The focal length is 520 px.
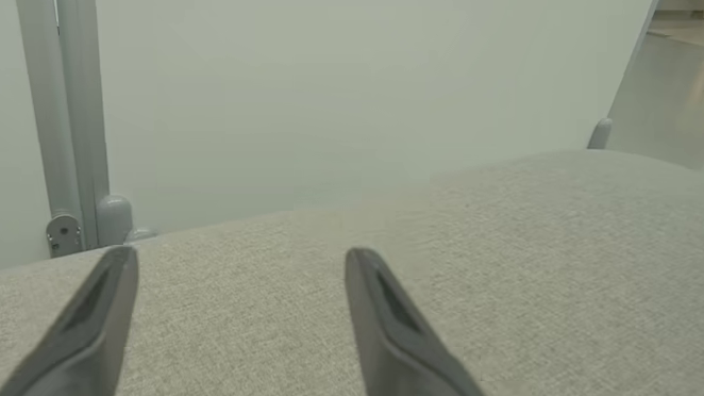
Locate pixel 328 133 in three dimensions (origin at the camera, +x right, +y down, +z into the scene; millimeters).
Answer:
(-32, -88, 724)

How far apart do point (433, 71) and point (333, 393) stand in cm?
65.9

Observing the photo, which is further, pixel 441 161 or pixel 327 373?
pixel 441 161

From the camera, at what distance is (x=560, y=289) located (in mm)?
289

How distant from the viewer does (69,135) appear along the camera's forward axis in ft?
1.638

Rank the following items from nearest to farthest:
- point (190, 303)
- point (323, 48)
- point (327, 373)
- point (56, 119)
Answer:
point (327, 373) → point (190, 303) → point (56, 119) → point (323, 48)

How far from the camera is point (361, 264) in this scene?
101 millimetres

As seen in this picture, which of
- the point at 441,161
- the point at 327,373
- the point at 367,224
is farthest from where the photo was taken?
the point at 441,161

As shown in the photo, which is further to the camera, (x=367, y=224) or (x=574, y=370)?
(x=367, y=224)

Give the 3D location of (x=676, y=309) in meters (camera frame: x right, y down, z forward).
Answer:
(0.157, 0.055, 0.289)

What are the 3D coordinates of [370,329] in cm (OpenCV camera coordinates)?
(0.3, 2.2, 9.0)

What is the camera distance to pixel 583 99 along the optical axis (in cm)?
104.1

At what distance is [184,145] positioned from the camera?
597 millimetres

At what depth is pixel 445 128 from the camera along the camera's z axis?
858mm

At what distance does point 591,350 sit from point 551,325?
1.9 centimetres

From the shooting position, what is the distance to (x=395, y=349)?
0.082 m

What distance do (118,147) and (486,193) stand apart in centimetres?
38.2

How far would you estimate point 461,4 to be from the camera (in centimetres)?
76.7

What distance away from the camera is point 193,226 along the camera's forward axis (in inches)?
25.52

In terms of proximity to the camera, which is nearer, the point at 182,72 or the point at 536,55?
the point at 182,72

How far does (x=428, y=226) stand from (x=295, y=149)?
39.1 centimetres

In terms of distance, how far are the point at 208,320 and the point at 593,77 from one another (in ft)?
3.175

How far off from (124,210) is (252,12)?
26.8 centimetres
